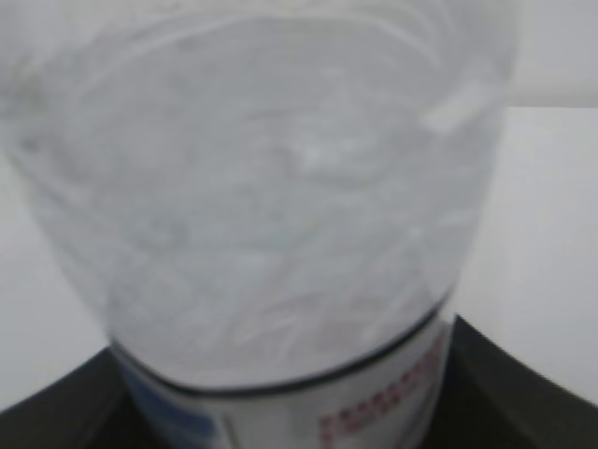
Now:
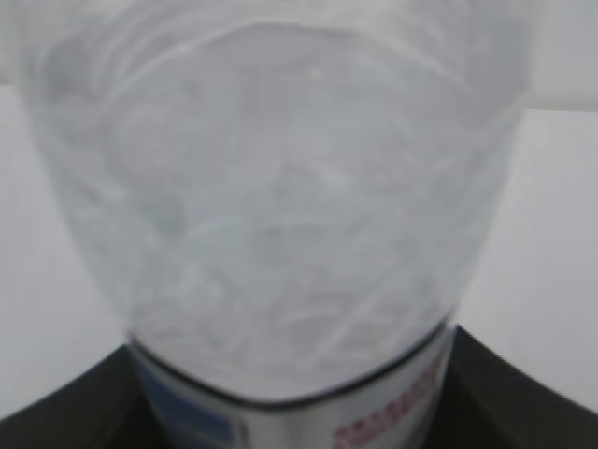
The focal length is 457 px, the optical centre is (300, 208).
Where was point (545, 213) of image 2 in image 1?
out of view
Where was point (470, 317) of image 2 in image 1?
out of view
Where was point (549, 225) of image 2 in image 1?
out of view
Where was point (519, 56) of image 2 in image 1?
out of view
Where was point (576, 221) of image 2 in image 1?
out of view
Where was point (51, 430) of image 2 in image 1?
on the gripper
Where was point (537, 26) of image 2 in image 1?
out of view
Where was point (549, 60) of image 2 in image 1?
out of view
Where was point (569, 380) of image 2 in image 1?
out of view
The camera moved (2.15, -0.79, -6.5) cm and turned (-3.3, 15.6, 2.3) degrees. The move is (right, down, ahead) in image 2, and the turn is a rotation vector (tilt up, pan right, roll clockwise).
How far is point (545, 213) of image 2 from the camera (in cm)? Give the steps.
Match in image 1: out of view, so can't triangulate
Depth ~ 30.5 cm
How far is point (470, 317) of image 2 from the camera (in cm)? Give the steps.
Match in image 1: out of view, so can't triangulate
Depth ~ 24.9 cm
